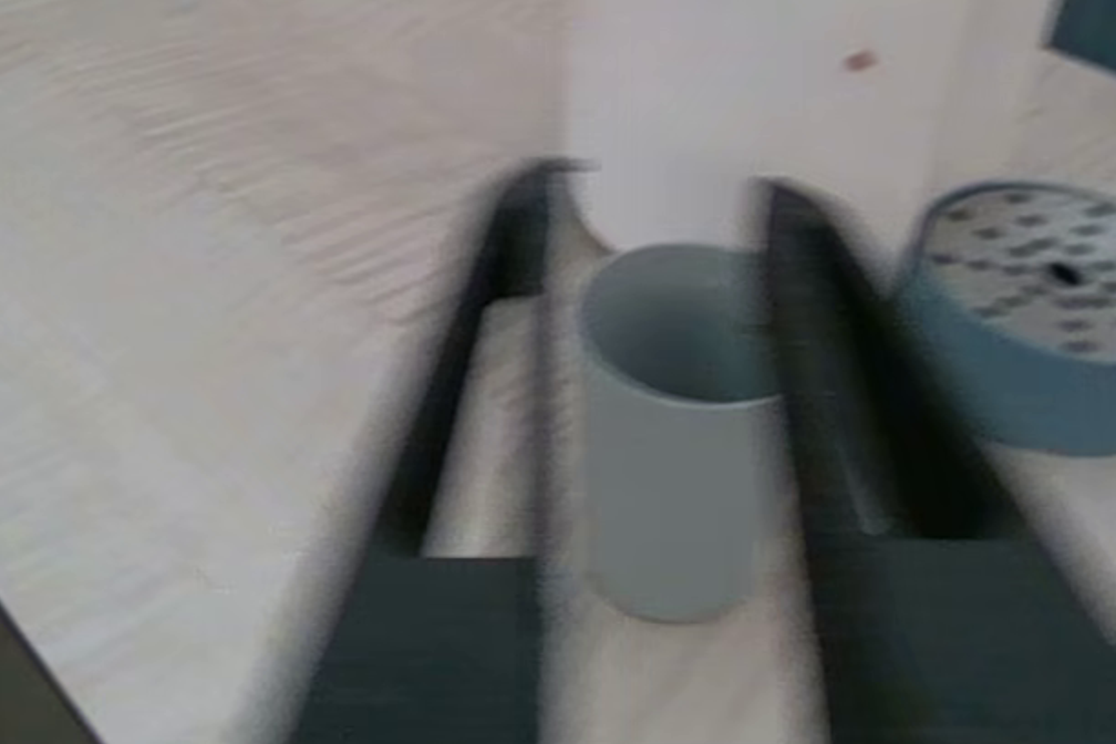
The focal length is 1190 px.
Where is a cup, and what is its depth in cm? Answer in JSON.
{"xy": [677, 431], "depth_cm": 34.0}
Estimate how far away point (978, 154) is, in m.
0.528
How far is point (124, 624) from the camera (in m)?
0.398
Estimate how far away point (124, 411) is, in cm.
48.2
